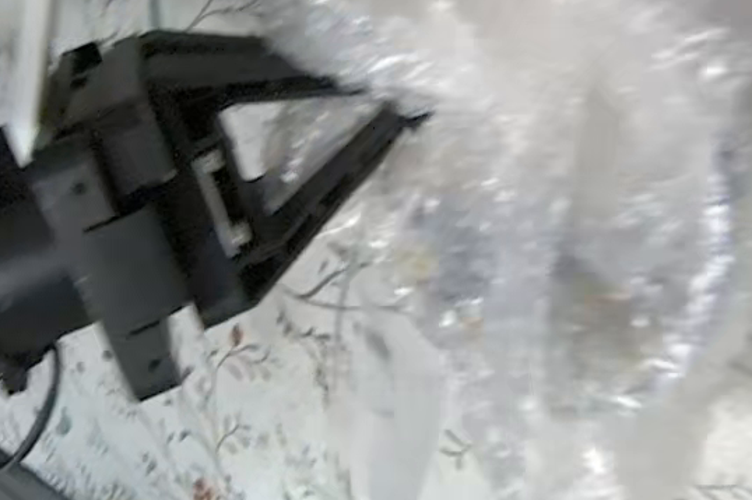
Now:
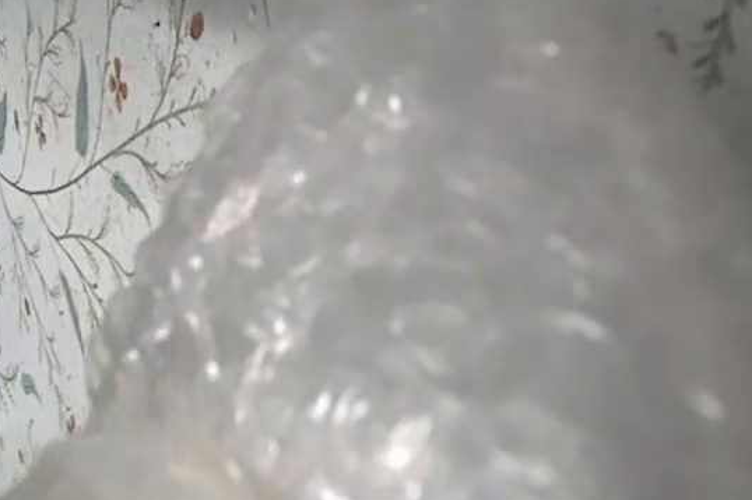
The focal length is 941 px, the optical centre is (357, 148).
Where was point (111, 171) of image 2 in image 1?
hidden
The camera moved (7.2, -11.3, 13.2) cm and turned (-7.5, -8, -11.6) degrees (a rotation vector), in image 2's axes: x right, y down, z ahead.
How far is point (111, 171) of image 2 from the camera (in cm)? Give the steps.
Same point in image 1: hidden, so can't triangulate
Estimated depth ≈ 27.8 cm
